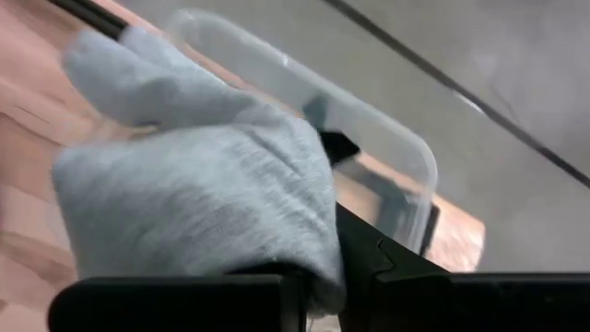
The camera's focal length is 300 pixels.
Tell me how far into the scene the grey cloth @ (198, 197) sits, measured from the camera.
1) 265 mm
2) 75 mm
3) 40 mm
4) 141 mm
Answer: 2
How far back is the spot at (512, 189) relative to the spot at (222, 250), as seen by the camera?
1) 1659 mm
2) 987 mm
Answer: 1
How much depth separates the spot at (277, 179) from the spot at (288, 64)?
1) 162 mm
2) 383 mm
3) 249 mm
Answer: 1
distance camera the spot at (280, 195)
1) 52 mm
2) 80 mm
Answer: 2
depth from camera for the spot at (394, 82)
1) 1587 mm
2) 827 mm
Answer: 1
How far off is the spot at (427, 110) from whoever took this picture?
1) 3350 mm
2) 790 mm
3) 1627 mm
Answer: 3
